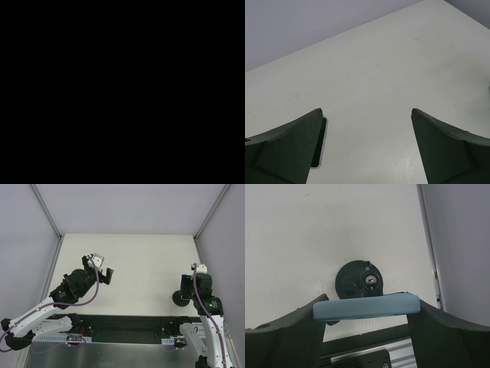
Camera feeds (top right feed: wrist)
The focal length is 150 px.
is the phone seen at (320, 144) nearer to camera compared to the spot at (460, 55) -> yep
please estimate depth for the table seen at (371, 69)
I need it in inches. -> 22.6 inches
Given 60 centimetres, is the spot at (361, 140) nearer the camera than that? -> yep
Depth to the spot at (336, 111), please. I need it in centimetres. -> 49.8 centimetres
